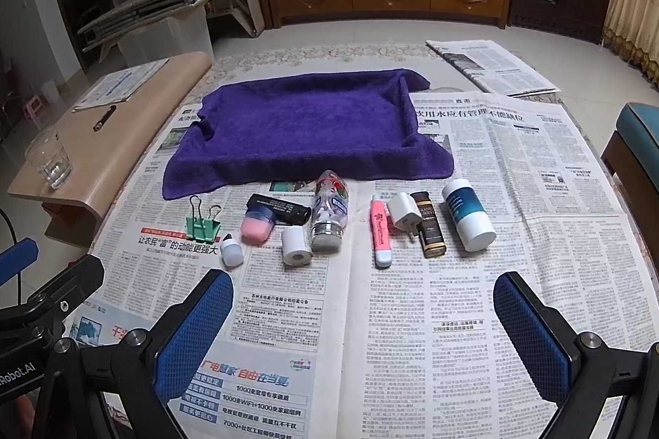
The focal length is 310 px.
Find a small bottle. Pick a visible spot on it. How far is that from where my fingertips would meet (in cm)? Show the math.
Where the fingertips would meet: pixel (366, 269), depth ≈ 12.9 cm
Small bottle: pixel (331, 201), depth ≈ 31.3 cm
Ahead = object depth - fingertip depth = 31.3 - 12.9 = 18.4 cm
Right of the fingertips ≈ -3.4 cm
Down from the fingertips ≈ -2.0 cm
Distance = √(ahead² + right² + down²) = √(18.4² + (-3.4)² + (-2.0)²) = 18.8 cm
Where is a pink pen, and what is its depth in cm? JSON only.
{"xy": [383, 255], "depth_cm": 29.4}
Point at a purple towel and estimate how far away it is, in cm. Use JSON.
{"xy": [353, 124], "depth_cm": 44.8}
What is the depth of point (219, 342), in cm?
24.3
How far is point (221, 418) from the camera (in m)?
0.19
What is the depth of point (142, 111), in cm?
46.7
